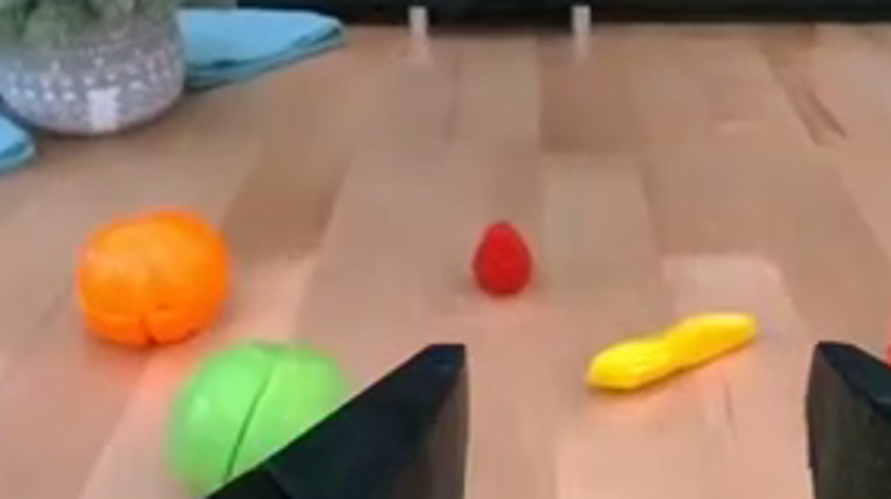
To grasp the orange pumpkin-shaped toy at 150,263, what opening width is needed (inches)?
Approximately 2.0in.
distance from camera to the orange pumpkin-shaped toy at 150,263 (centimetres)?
Approximately 35.5cm.
